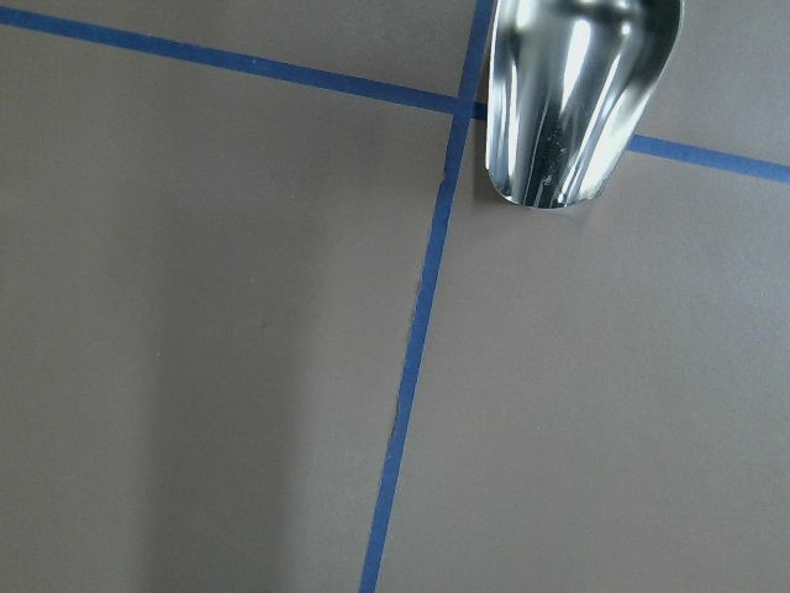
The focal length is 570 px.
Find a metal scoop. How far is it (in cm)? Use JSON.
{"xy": [544, 56], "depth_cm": 31.1}
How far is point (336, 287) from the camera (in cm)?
34.4
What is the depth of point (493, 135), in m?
0.325
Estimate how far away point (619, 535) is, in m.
0.358
